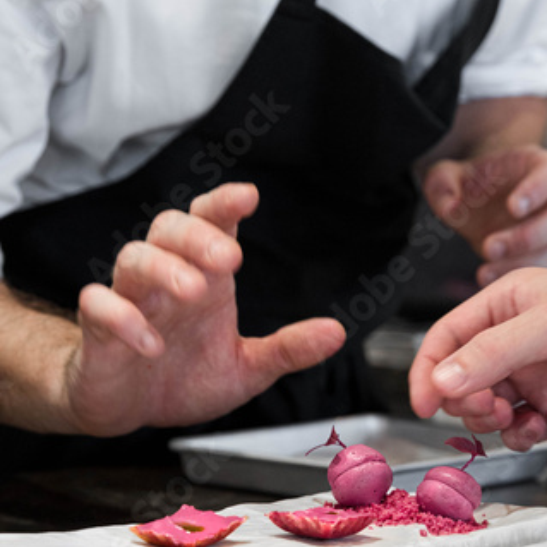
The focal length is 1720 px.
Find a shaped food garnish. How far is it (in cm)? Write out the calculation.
Position in the image: (187, 528)
Edge pixels: (131, 530), (246, 518)
Size in the image = sqrt((246 - 131)^2 + (530 - 518)^2) = 116 px
Real size ≈ 6.8 cm
Depth = focal length * real size / size in the image = 1720 * 6.8 / 116 = 100.8 cm
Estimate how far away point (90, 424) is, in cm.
134.2
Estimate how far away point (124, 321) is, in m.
1.126
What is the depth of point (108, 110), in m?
1.431
